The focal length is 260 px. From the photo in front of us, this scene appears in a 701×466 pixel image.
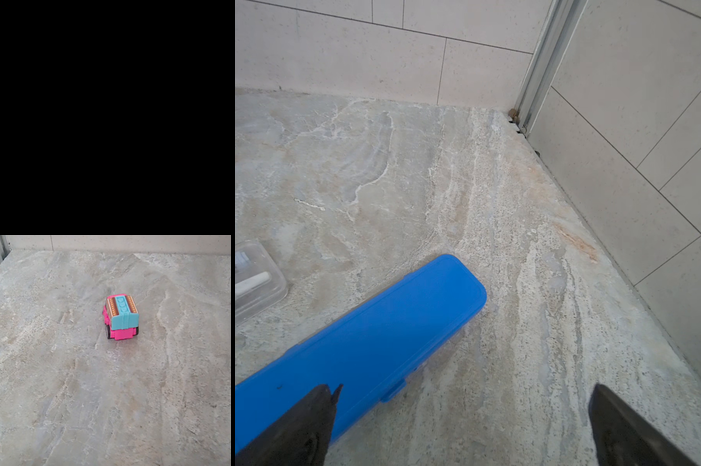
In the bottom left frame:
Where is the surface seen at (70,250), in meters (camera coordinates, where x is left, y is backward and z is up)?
(0.070, -0.393, 0.140)

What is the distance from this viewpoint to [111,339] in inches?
10.10

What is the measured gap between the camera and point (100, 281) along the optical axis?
13.05 inches

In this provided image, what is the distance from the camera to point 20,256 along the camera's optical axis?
0.391 metres

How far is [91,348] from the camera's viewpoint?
0.815 feet

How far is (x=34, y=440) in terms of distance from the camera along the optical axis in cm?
18.3

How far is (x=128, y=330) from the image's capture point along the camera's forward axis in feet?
0.793

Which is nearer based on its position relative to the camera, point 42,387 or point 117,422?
point 117,422

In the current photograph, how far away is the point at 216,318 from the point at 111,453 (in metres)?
0.172

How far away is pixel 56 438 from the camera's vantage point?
0.604 feet

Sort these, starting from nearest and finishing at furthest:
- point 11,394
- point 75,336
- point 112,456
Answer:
point 112,456
point 11,394
point 75,336

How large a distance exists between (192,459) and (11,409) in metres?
0.142

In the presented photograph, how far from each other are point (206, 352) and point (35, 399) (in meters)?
0.156

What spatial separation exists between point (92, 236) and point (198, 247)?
156 mm

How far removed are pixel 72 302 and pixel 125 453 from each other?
182 mm

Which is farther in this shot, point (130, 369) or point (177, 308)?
point (177, 308)

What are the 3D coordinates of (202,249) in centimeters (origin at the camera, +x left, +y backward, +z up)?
(-12.2, -39.1, 13.3)

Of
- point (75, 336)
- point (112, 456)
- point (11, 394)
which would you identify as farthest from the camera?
point (75, 336)

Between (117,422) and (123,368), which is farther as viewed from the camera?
(123,368)

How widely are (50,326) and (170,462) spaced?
17.5 centimetres

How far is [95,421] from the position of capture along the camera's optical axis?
0.194 meters

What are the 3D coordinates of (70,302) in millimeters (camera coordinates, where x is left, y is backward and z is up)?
(55, -301, 51)

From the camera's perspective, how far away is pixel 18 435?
18.7 centimetres
